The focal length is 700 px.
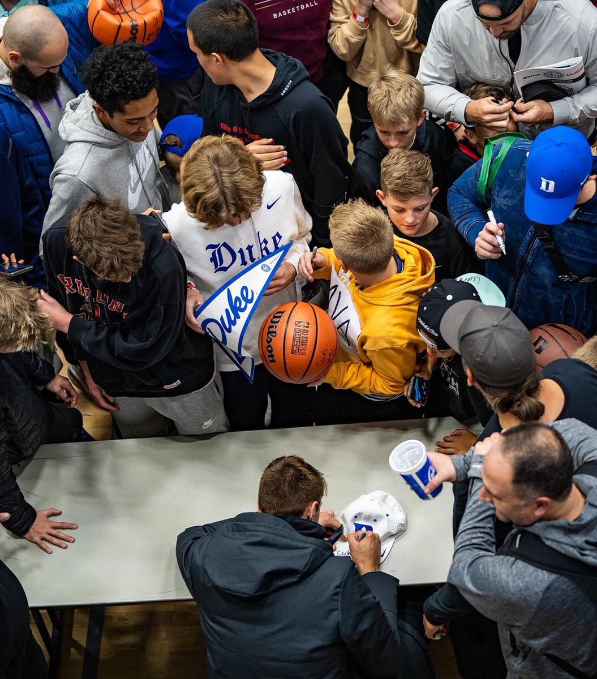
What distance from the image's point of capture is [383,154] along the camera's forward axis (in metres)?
3.32

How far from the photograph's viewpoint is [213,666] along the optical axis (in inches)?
86.0

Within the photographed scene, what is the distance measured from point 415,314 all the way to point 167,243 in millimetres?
1003

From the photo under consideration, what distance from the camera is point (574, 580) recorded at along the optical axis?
1760 millimetres

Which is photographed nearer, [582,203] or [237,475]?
[582,203]

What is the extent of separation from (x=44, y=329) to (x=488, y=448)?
1621mm

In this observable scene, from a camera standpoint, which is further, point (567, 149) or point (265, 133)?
point (265, 133)

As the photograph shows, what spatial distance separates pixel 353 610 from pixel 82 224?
5.14 ft

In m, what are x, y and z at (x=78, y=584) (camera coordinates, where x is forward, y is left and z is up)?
(2.69, 0.85, -0.95)

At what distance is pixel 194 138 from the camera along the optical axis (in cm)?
356

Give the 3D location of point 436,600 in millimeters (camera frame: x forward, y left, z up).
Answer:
(2312, -457, -868)

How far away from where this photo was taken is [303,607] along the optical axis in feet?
6.79

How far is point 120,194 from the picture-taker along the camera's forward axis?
3.04 m

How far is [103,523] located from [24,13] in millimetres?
2168

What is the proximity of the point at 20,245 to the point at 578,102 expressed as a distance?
263cm

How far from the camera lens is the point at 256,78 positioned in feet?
10.3

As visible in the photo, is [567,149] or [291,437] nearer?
[567,149]

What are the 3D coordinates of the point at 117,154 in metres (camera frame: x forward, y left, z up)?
(3.01, 0.78, 0.80)

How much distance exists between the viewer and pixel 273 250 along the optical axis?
9.49 feet

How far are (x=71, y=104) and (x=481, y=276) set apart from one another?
194cm

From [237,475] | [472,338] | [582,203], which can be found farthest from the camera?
[237,475]

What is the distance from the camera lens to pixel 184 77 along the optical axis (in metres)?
4.21

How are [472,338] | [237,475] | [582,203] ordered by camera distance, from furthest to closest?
[237,475] > [582,203] > [472,338]
